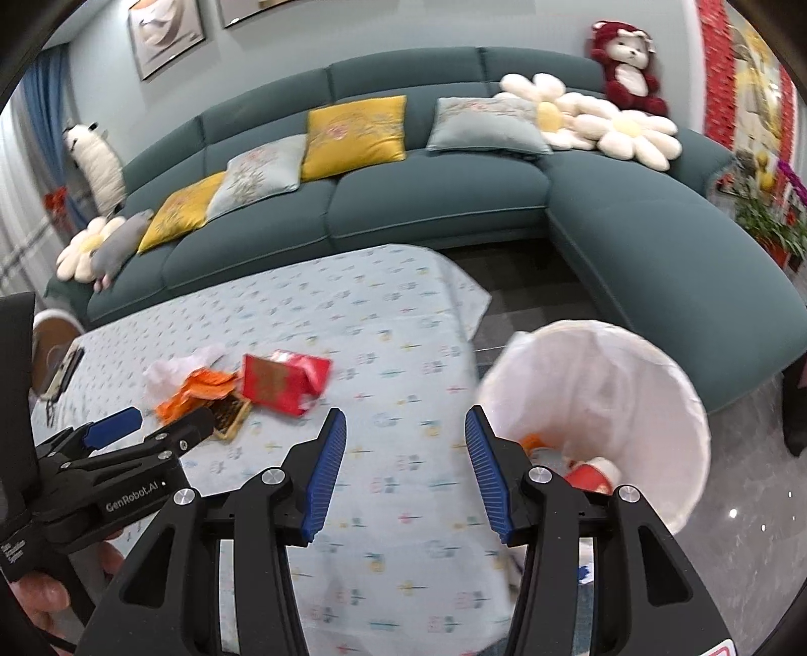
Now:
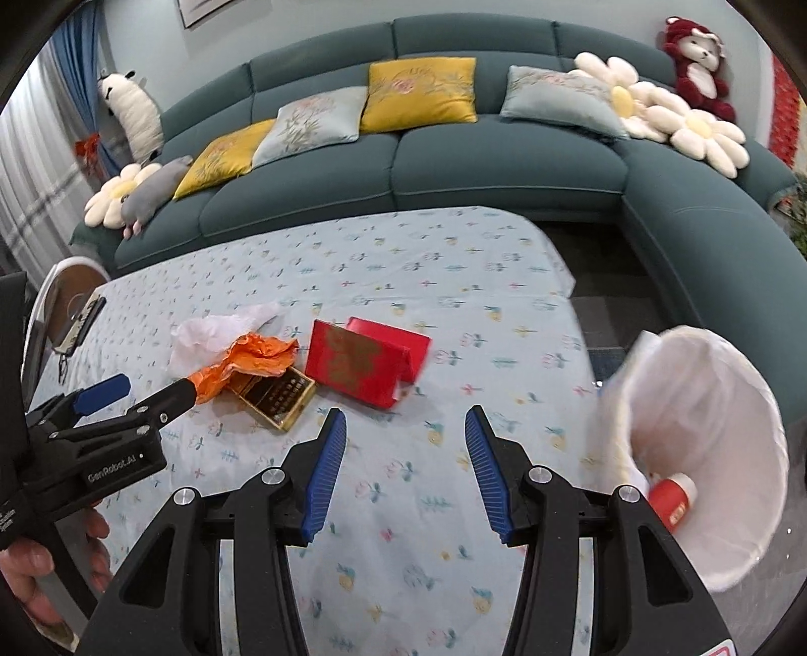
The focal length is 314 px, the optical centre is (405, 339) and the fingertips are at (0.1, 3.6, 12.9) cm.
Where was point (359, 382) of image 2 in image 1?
[281, 398]
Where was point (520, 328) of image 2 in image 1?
[407, 344]
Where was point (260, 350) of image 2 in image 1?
[208, 380]
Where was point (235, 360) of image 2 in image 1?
[190, 387]
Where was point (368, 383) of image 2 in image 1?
[287, 398]
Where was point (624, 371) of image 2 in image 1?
[492, 368]
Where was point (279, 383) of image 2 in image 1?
[224, 405]
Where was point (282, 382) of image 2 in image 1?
[227, 404]
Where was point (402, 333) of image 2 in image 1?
[311, 359]
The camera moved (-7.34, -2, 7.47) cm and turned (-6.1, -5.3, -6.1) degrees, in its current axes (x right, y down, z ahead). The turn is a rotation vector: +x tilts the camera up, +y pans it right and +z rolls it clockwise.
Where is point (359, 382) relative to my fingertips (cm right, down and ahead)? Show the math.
In image 1: (281, 398)
Lens distortion: too large to triangulate
Depth ≈ 25.0 cm
Right of the camera = (x − centre x) × depth / focal length = (359 − 405) × 25.0 / 314 = -3.7 cm
Down from the camera = (y − centre y) × depth / focal length = (382 − 339) × 25.0 / 314 = 3.4 cm
From the fingertips = (right, down, depth) − fingertips = (-3.7, 3.4, 25.0) − (0.1, 3.6, 12.9) = (-3.8, -0.2, 12.1) cm
Would closing now pinch that exact spot? no
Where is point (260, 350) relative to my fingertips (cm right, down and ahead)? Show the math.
In image 1: (208, 380)
Lens distortion: too large to triangulate
Depth ≈ 26.6 cm
Right of the camera ≈ -13.3 cm
Down from the camera ≈ 1.1 cm
From the fingertips = (right, down, depth) − fingertips = (-13.3, 1.1, 26.6) − (0.1, 3.6, 12.9) = (-13.4, -2.5, 13.7) cm
Would closing now pinch that exact spot? no
